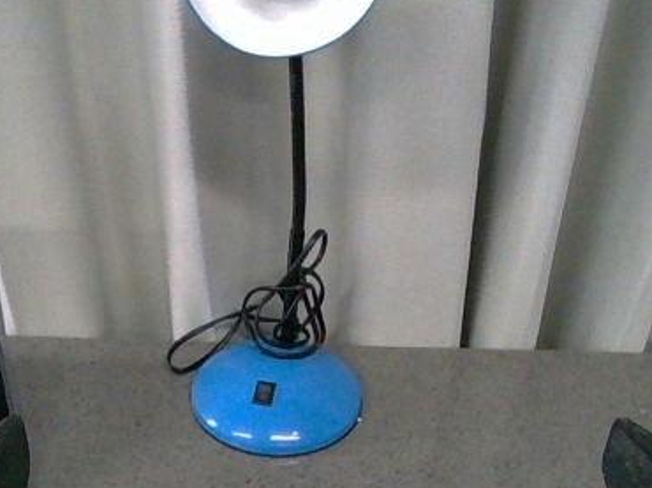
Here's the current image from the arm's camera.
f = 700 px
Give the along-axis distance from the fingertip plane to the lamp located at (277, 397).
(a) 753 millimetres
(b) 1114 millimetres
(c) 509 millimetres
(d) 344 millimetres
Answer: d
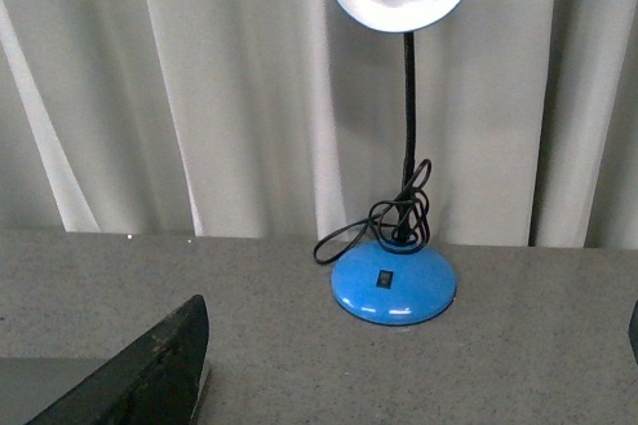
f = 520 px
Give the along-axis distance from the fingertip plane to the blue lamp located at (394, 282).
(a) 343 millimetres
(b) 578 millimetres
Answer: a
